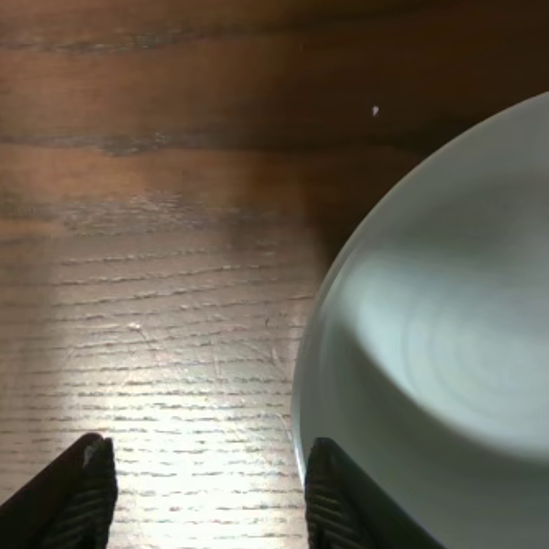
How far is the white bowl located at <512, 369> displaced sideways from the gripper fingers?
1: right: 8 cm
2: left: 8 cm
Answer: 1
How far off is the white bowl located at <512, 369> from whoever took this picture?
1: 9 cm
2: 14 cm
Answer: 2
